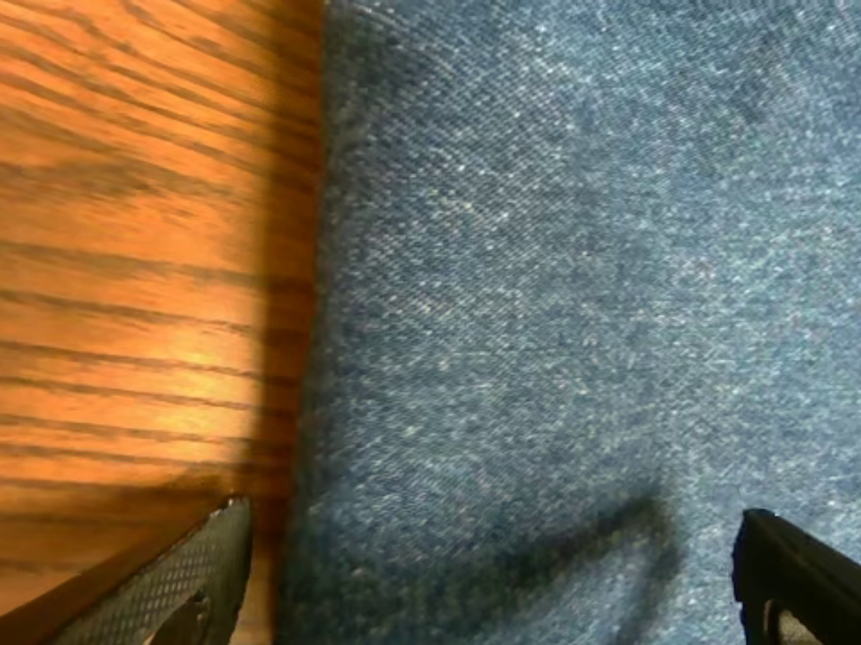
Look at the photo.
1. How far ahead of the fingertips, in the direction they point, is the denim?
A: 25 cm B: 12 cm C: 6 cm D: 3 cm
D: 3 cm
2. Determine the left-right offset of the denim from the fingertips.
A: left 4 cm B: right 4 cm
B: right 4 cm
